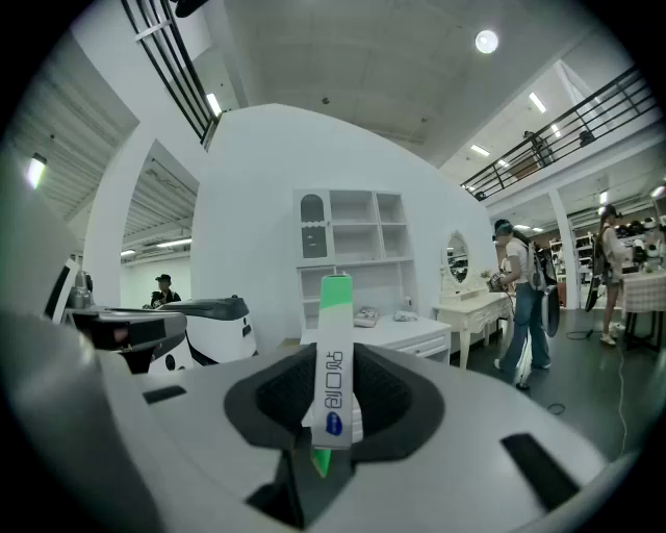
What's the range from the camera to the small box located at (x=332, y=377)?
A) 0.6 feet B) 0.3 feet
B)
What's the camera's distance to point (x=382, y=245)?
A) 4.3 feet B) 2.6 feet
A)
Which has the larger distance to the camera, point (x=408, y=302) or point (x=236, y=331)?
A) point (x=408, y=302) B) point (x=236, y=331)
A)
how far away is point (x=203, y=184) from the camera in this shot
A) 4.5 feet B) 2.6 feet C) 1.4 feet D) 0.8 feet
A)
Find the distance between point (x=393, y=203) and the camera.
A) 9.4 feet B) 1.3 feet C) 4.9 feet D) 2.5 feet
C)
